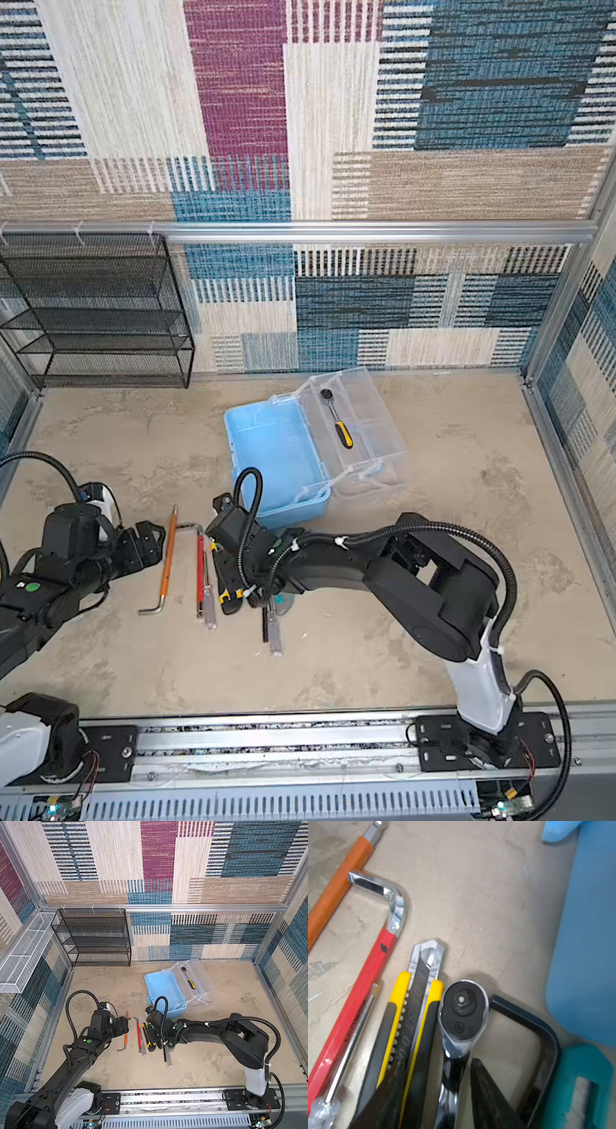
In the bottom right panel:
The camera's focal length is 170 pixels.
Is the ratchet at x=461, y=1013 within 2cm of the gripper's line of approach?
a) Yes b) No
b)
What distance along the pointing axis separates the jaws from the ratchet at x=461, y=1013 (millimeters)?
9mm.
